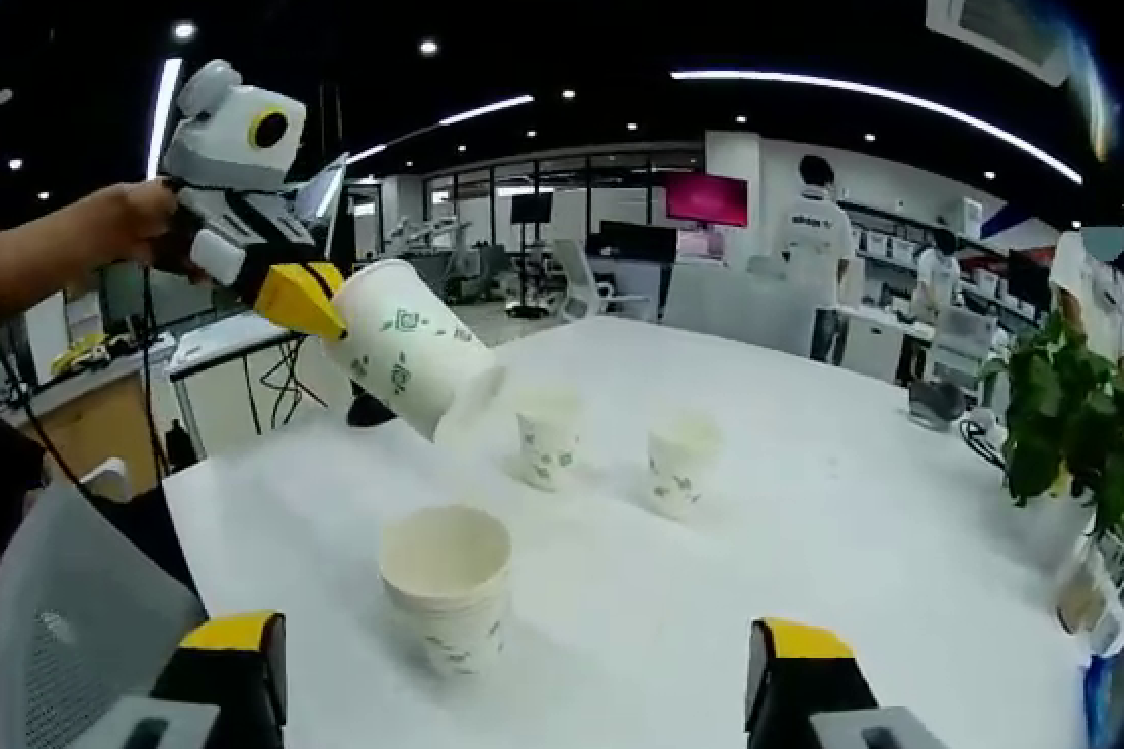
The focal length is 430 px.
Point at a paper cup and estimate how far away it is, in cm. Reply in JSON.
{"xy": [406, 351], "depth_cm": 19.3}
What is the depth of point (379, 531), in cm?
38.2
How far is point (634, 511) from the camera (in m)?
0.407
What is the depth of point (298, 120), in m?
0.187
